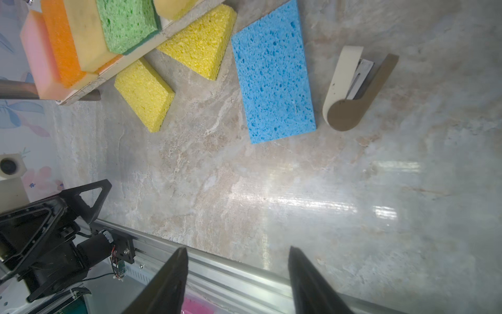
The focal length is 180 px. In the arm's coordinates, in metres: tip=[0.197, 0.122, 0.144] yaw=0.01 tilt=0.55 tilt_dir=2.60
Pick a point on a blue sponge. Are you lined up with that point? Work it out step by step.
Blue sponge: at (269, 54)
Spot straight below the gripper: (293, 181)
Offset right in the picture ≈ -0.030 m
Offset up in the picture ≈ 0.135 m
Picture right, in the arm's axes = (cos(yaw), sin(yaw)) = (cos(0.01), sin(0.01)) = (1.000, 0.010)
Picture up, in the arm's axes = (-sin(yaw), cos(yaw)) = (-0.010, 1.000)
Move = offset right × picture right + offset up × picture up = -0.030 × (1.000, 0.010) + 0.135 × (-0.010, 1.000) = (-0.031, 0.135) m
Goal = tip + move = (0.197, 0.122) + (-0.031, 0.135) = (0.166, 0.257) m
Length of the move = √((-0.031)² + 0.135²) = 0.139 m
Lined up (within 0.02 m)? 0.139 ≥ 0.02, so no
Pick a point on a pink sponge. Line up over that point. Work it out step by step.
Pink sponge: at (35, 43)
Spot straight below the gripper: (293, 181)
Offset right in the picture ≈ -0.371 m
Offset up in the picture ≈ 0.175 m
Picture right, in the arm's axes = (cos(yaw), sin(yaw)) = (cos(0.01), sin(0.01)) = (1.000, 0.010)
Picture up, in the arm's axes = (-sin(yaw), cos(yaw)) = (-0.010, 1.000)
Move = offset right × picture right + offset up × picture up = -0.371 × (1.000, 0.010) + 0.175 × (-0.010, 1.000) = (-0.373, 0.171) m
Goal = tip + move = (0.197, 0.122) + (-0.373, 0.171) = (-0.176, 0.293) m
Length of the move = √((-0.373)² + 0.171²) = 0.410 m
Lined up already (within 0.02 m)? 0.410 ≥ 0.02, so no
